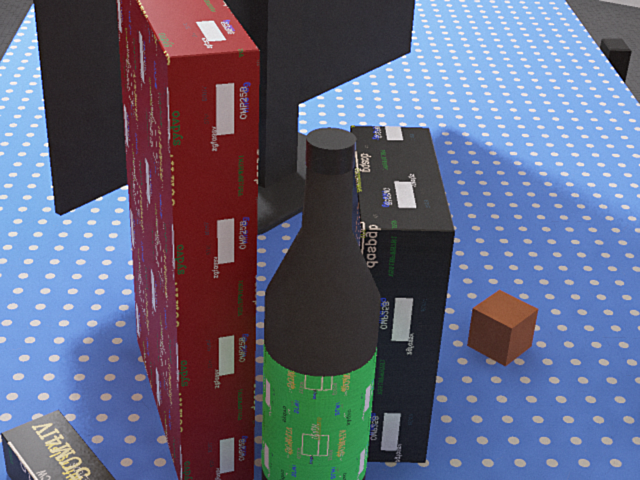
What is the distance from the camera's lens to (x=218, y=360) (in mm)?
731

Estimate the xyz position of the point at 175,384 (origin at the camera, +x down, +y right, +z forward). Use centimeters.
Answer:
(10.2, -10.2, 74.6)

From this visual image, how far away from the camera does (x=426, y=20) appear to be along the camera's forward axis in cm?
168.5

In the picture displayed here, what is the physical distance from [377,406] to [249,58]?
30.2 cm

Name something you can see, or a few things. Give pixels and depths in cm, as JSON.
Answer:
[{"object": "bottle", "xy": [320, 331], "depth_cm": 65.7}]

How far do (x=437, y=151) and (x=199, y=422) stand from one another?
630 mm

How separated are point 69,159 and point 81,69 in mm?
84

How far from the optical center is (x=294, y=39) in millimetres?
1116

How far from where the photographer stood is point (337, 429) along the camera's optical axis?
0.70 m

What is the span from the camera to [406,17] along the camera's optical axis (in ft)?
4.35

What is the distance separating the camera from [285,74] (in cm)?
112.6

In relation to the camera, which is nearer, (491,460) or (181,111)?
(181,111)

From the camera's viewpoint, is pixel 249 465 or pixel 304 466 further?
pixel 249 465

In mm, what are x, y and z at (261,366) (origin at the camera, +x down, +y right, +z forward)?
(110, -51, 920)

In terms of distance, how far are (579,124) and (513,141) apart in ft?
0.37

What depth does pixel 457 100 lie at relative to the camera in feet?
4.67

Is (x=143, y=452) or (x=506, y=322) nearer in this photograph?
(x=143, y=452)

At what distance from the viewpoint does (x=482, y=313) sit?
0.93 meters
